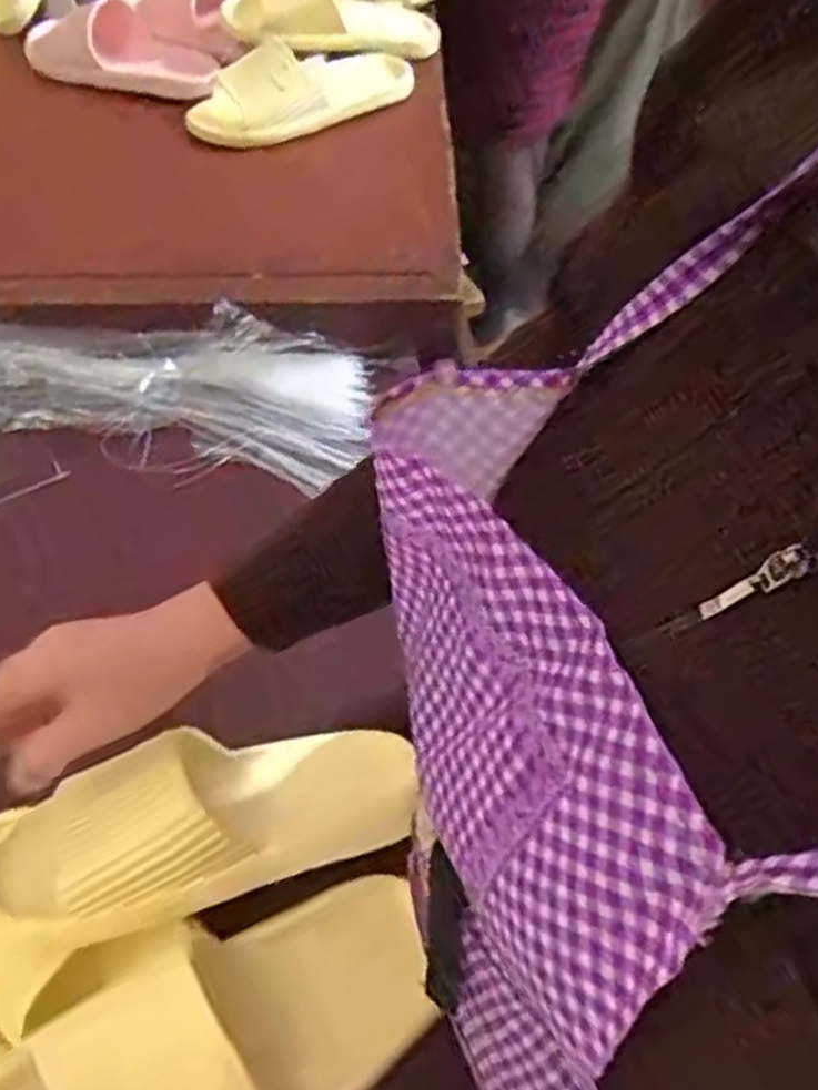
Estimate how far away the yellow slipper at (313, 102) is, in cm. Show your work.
Opposite edges: (185, 127), (409, 63)
Actual size across the view ≈ 25.7 cm
Apparent size = √((409 - 185)² + (127 - 63)²) = 233 px
Focal length ≈ 860 px
Depth = focal length × actual size / apparent size = 860 × 25.7 / 233 = 94.9 cm
